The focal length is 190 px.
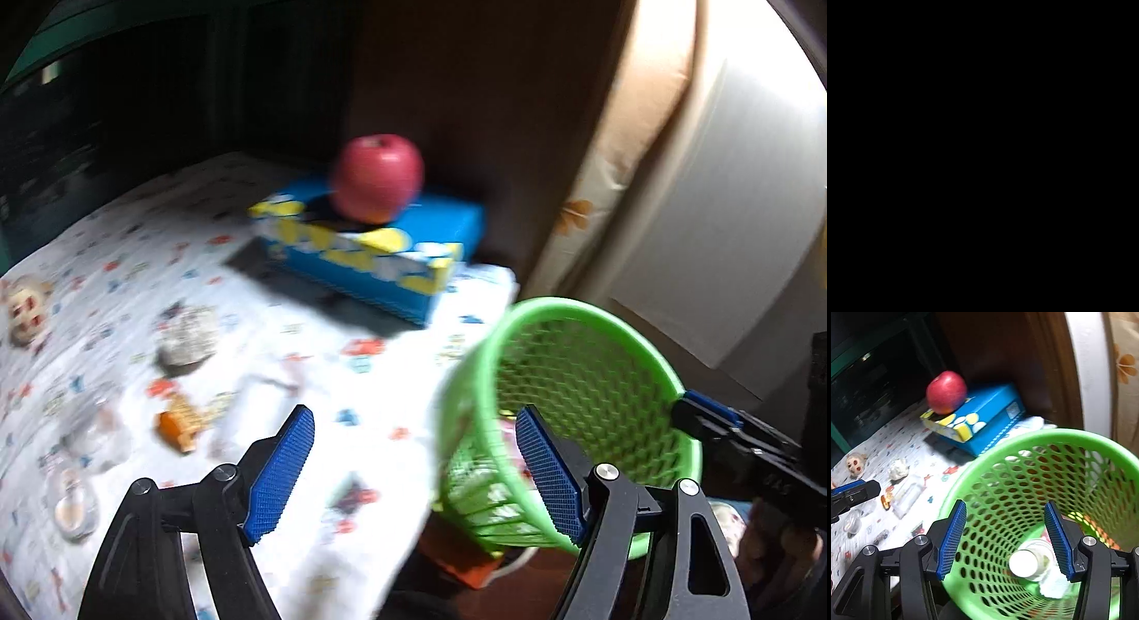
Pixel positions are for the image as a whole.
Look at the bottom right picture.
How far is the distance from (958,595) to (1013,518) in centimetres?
22.1

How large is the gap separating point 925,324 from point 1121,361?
87.0cm

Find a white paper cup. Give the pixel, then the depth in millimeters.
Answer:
[1024,564], 283 millimeters

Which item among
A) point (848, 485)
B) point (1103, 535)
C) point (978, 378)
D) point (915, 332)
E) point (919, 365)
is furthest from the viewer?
point (919, 365)

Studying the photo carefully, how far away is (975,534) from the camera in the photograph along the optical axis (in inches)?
10.99

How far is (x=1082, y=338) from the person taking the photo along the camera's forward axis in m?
0.309

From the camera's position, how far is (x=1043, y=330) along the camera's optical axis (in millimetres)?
226

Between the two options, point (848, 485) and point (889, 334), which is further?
point (889, 334)

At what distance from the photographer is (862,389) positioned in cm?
69.7

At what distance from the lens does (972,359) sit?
40.6 cm

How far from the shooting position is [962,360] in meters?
0.446

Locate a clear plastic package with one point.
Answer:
[907, 495]

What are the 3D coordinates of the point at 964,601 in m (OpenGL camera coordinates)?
(-0.025, -0.135, -0.148)

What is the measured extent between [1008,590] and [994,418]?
31.1 centimetres

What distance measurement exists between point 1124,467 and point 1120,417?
0.489 m

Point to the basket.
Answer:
[1064, 433]

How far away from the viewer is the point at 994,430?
0.364 m

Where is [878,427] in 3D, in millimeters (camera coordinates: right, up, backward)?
(-550, 187, -825)

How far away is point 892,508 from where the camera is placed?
15.57 inches

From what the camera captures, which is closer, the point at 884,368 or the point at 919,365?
the point at 884,368
